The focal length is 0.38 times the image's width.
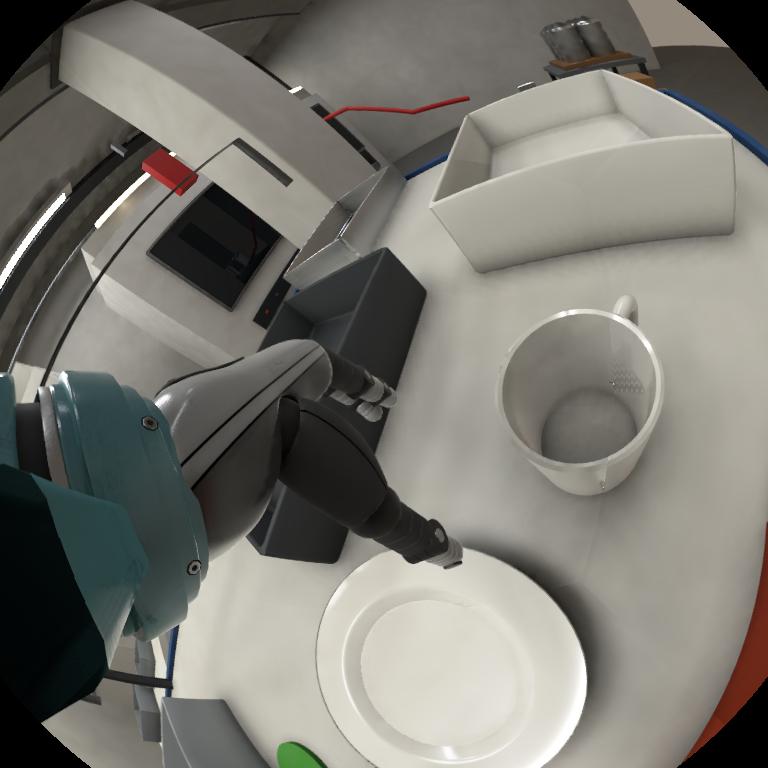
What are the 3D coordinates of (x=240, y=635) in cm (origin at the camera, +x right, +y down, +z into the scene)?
(-22.4, 39.3, 29.4)

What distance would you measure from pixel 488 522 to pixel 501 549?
0.079ft

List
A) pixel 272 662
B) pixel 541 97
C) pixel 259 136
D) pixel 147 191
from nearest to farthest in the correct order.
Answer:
pixel 272 662 → pixel 541 97 → pixel 259 136 → pixel 147 191

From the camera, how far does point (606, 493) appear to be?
145 mm

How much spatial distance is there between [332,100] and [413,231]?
21.521ft

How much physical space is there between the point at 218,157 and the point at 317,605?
2270 millimetres

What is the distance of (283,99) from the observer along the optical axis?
1.23 meters

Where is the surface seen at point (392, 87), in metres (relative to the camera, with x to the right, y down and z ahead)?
(0.160, -5.581, 3.435)

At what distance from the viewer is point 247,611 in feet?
1.02

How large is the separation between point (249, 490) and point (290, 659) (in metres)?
0.35

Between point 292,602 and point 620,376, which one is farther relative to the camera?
point 292,602

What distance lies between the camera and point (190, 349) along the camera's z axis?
3.16 metres

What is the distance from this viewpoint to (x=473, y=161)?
368mm

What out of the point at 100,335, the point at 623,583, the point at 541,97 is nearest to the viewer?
the point at 623,583

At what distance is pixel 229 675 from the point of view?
25.9 cm

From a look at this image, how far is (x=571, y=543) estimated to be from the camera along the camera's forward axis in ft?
0.48

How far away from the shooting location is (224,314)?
8.974ft

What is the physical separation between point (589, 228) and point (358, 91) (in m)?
6.58

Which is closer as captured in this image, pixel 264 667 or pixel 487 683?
pixel 487 683

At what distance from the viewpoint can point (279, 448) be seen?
75 mm

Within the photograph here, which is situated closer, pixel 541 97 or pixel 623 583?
pixel 623 583

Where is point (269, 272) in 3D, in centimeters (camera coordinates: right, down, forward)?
(-136.5, -132.9, 311.3)

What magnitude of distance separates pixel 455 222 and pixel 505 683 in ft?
1.33
